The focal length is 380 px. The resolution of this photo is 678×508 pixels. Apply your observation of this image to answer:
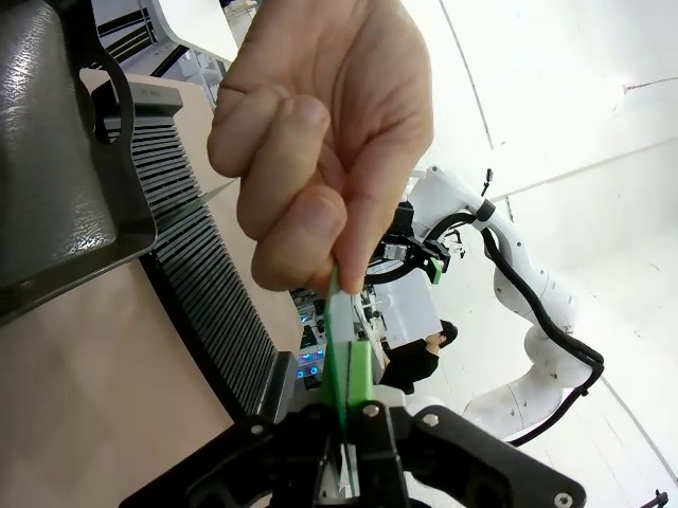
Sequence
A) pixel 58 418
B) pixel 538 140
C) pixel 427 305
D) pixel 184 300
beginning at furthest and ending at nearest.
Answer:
pixel 538 140 → pixel 427 305 → pixel 184 300 → pixel 58 418

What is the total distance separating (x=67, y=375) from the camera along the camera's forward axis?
0.768 ft

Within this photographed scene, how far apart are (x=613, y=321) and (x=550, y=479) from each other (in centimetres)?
433.3

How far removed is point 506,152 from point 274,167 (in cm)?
440.0

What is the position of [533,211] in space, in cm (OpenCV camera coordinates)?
(232.7, -58.0, 417.8)

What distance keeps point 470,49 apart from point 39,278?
4241 millimetres

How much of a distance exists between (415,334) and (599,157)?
3.372 metres

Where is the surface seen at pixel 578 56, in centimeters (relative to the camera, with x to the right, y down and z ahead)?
(273.4, -231.5, 333.5)

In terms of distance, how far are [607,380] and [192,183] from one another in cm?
363.3

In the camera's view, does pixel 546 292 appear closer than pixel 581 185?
Yes

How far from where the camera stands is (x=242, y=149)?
0.134 meters

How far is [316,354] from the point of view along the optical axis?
2702mm

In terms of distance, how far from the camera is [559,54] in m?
3.363

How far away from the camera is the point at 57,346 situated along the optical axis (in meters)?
0.234

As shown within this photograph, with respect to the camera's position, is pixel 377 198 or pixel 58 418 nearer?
pixel 377 198

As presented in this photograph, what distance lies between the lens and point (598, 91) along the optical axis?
136.92 inches

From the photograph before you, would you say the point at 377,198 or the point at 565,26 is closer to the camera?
the point at 377,198

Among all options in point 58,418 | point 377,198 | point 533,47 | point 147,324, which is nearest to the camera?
point 377,198

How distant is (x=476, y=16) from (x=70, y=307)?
170.35 inches

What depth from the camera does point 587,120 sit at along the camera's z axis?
364.5 centimetres

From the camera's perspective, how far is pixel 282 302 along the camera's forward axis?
776mm

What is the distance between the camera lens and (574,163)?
3.883 metres

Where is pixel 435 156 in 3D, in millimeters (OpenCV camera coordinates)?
(1051, -1124, 3982)
